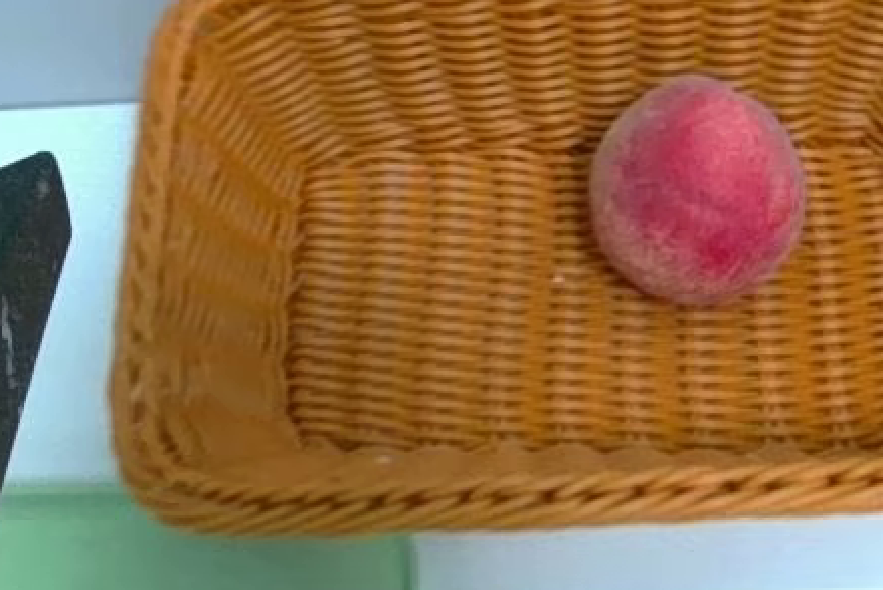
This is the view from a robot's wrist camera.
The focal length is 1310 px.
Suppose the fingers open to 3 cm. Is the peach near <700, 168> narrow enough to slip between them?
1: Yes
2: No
2
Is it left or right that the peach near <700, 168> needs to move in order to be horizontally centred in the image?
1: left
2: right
1
